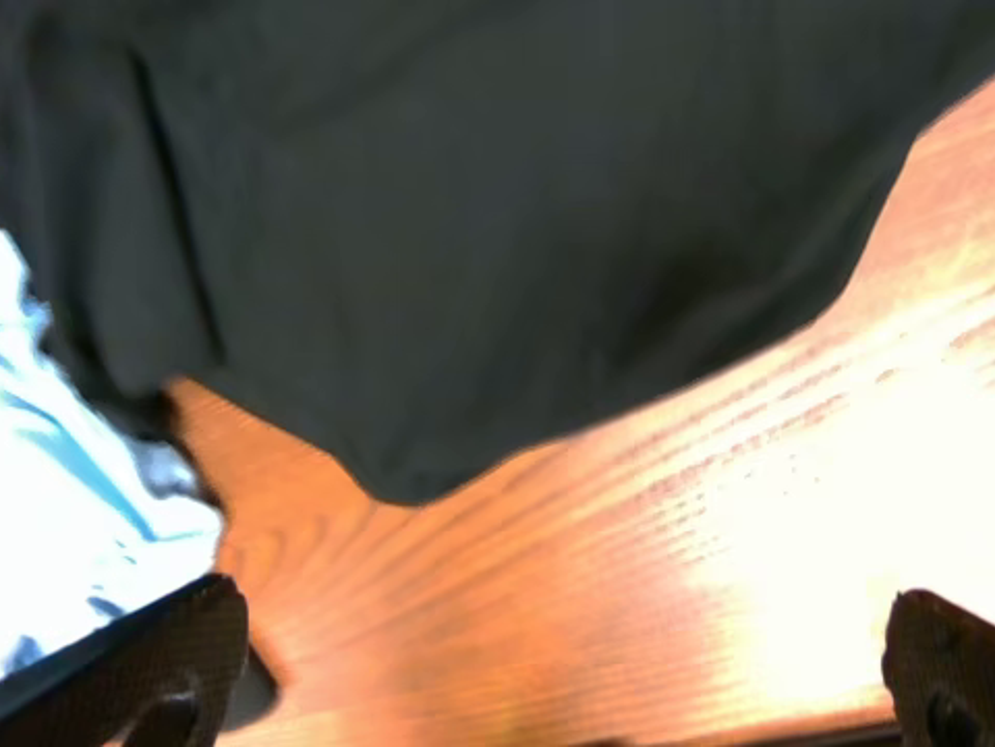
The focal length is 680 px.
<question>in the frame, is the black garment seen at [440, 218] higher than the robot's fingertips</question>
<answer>yes</answer>
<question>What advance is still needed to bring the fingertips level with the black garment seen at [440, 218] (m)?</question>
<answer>0.21 metres</answer>
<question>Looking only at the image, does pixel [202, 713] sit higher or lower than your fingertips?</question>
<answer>lower</answer>
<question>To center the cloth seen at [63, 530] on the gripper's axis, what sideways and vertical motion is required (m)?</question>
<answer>0.27 metres to the left, 0.16 metres down</answer>
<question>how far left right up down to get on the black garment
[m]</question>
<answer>0.05 metres to the left, 0.01 metres up</answer>
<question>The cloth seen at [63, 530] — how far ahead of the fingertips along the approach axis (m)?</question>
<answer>0.21 metres</answer>
